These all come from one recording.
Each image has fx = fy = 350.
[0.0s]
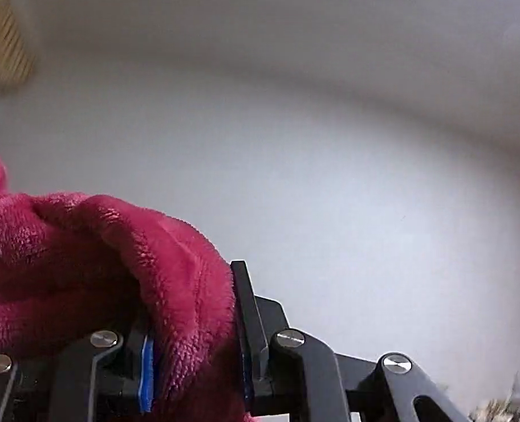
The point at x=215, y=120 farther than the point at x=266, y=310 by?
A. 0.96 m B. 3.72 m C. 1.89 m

C

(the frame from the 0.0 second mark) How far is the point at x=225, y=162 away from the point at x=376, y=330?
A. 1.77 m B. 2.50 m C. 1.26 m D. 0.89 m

C

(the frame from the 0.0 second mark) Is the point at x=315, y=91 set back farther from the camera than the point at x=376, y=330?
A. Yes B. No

A

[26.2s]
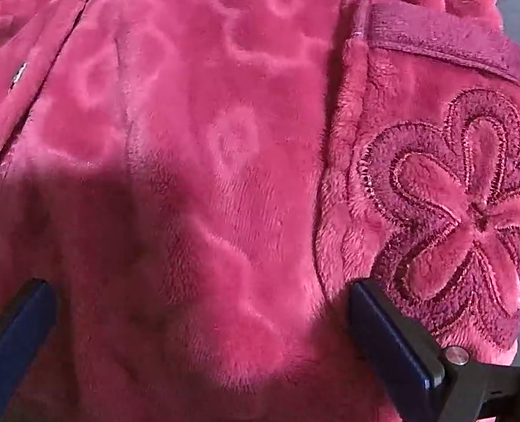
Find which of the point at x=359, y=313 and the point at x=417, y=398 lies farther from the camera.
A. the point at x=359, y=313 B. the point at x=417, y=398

A

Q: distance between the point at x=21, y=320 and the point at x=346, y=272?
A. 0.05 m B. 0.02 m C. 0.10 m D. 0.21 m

C

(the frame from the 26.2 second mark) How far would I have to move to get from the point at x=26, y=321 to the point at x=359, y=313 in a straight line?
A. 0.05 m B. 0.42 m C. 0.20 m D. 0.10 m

D

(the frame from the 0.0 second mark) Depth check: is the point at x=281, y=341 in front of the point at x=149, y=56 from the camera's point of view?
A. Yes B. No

A

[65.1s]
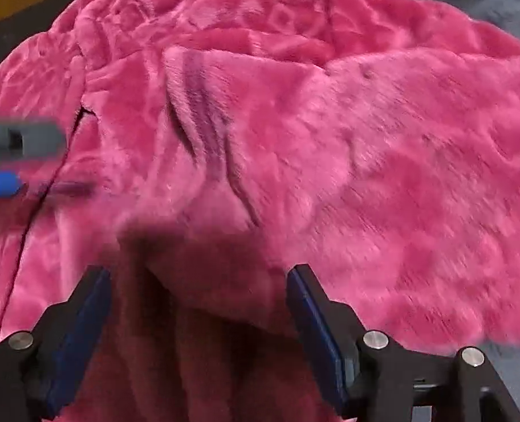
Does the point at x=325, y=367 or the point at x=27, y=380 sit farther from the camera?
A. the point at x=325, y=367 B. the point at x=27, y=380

A

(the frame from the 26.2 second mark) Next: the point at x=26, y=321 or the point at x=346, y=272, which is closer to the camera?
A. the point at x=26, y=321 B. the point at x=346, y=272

A

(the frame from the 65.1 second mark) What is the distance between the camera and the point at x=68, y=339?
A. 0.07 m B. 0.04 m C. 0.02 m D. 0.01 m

A

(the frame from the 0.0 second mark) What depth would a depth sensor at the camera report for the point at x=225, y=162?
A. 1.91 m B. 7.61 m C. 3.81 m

A

